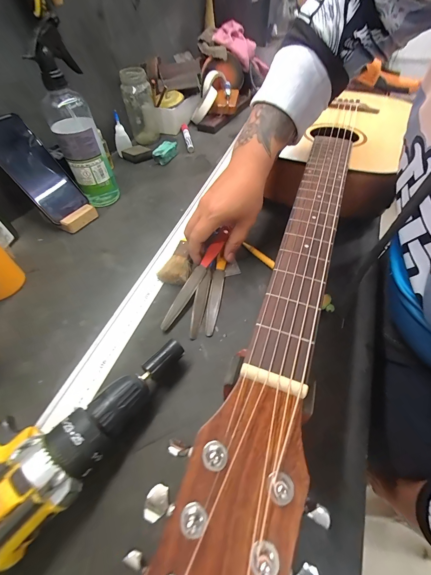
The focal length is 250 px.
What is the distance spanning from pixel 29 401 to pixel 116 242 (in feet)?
0.802

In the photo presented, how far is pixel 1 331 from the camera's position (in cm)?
31.1

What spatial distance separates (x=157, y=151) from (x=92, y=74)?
228mm

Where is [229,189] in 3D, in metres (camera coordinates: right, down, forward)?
(0.017, -0.123, 0.316)

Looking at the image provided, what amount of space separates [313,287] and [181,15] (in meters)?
0.907

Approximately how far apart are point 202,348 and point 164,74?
0.687 meters

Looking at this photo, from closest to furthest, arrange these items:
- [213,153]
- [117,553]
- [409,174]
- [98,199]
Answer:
[117,553], [409,174], [98,199], [213,153]

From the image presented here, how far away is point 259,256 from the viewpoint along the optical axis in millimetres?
379

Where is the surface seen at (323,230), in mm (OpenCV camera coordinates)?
(108, -57, 254)

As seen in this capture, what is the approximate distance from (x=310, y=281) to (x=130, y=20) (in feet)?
2.289

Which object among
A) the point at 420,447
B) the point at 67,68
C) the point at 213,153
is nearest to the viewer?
the point at 420,447

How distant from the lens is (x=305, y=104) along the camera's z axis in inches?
11.97

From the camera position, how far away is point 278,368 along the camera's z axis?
16.5 centimetres

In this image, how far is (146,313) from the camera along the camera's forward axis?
1.061ft

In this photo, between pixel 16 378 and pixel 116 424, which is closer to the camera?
pixel 116 424

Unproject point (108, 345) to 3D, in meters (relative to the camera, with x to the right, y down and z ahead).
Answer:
(-0.125, 0.067, 0.294)

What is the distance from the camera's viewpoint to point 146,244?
15.74 inches

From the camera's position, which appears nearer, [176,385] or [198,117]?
[176,385]

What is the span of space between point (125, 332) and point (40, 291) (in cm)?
14.7

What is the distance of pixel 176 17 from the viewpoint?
0.681 m

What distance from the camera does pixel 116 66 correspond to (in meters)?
0.593

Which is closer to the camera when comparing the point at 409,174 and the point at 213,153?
the point at 409,174

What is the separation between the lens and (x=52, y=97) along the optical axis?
35.3 cm
